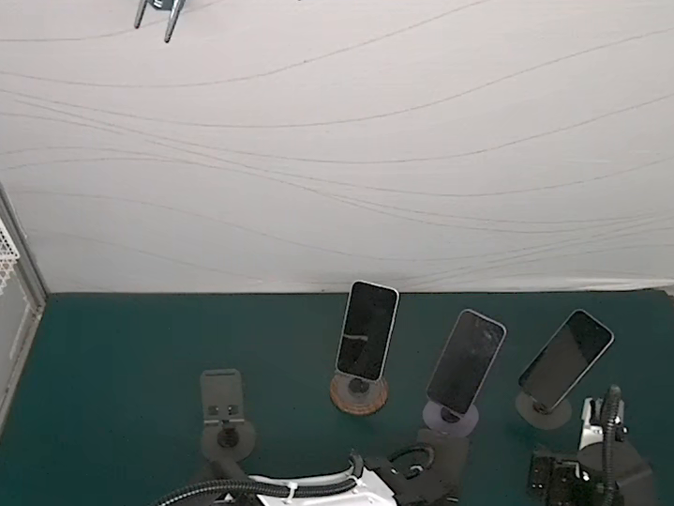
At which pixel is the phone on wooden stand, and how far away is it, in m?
(376, 303), 1.008 m
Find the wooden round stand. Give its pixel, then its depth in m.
(356, 398), 1.101 m
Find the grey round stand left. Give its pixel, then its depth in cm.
(227, 438), 105.8 cm
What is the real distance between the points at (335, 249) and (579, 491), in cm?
63.7
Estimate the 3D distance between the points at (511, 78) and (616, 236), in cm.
37.5
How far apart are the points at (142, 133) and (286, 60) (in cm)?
25.3
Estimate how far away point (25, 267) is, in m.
1.20
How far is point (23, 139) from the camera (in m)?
1.04
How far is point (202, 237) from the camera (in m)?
1.19
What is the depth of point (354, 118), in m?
1.01
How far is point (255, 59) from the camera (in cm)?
93.5
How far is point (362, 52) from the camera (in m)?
0.93
